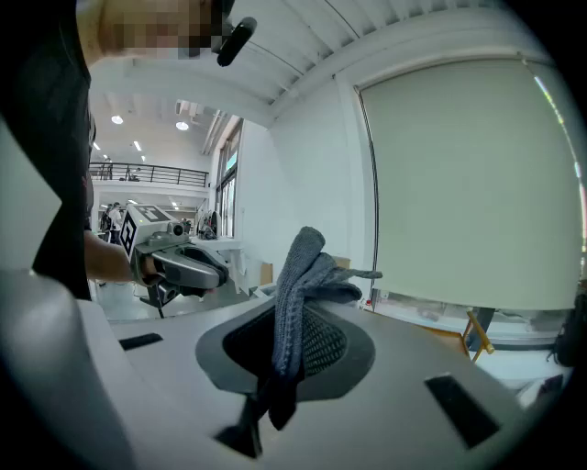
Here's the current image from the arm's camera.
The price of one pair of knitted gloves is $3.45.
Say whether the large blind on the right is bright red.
No, it isn't.
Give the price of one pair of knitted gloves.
$3.45
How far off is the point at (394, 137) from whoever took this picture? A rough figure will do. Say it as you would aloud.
eighty-one centimetres
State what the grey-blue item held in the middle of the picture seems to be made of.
It seems to be made of knitted fabric.
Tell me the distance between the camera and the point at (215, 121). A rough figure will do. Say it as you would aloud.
four hundred thirty-nine centimetres
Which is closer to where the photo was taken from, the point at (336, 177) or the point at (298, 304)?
the point at (298, 304)
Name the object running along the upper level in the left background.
It is a black railing.
